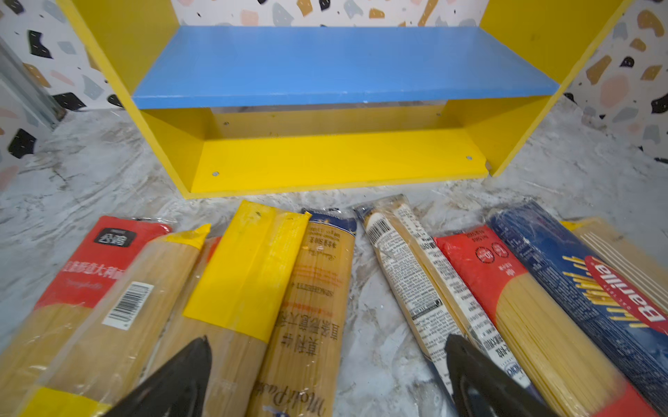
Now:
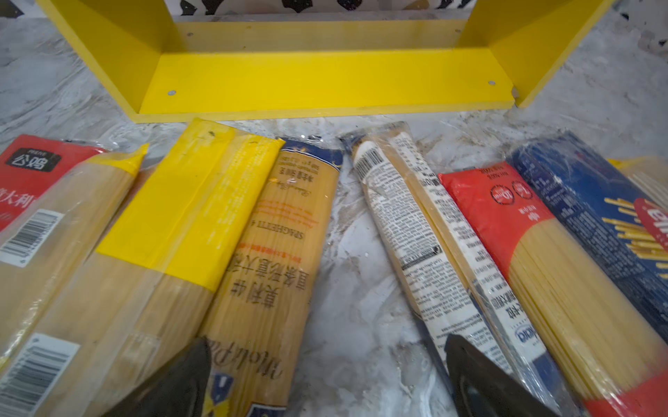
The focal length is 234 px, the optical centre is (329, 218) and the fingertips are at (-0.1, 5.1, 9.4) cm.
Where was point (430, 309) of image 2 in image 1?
[437, 352]
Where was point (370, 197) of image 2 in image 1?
[382, 259]
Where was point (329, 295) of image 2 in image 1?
[355, 343]
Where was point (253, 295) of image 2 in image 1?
[299, 346]
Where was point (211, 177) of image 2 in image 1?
[261, 250]
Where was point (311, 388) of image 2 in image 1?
out of view
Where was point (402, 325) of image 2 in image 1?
[415, 367]
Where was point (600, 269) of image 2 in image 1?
[566, 313]
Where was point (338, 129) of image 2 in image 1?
[349, 199]
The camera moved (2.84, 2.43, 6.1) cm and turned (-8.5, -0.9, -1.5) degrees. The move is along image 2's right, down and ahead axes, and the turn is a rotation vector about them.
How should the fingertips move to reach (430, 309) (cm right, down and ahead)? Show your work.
In image 1: (437, 352)
Lens distortion: small
Without the rotation = (437, 352) rotated by (8.5, 0.9, 1.5) degrees = (431, 313)
Parallax in y = 313 − 309 = 4 px, too small to triangulate
Estimated depth ≈ 17.6 cm
Right of the camera ≈ 7.7 cm
Down from the camera ≈ 6.4 cm
Offset = (right, down, depth) − fingertips = (7.7, 6.4, 17.6) − (-0.1, 5.1, 9.4) = (7.8, 1.3, 8.2) cm
Is that point where the fingertips would close? no
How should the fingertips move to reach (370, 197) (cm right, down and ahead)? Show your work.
In image 1: (382, 259)
Lens distortion: small, but non-square pixels can throw off triangulation
Estimated depth ≈ 22.1 cm
Right of the camera = (x − centre x) × depth / focal length = (370 − 329) × 22.1 / 234 = 3.9 cm
Down from the camera = (y − centre y) × depth / focal length = (197 − 218) × 22.1 / 234 = -2.0 cm
Offset = (right, down, depth) − fingertips = (3.9, -2.0, 22.1) − (-0.1, 5.1, 9.4) = (4.0, -7.1, 12.7) cm
Is that point where the fingertips would close? no
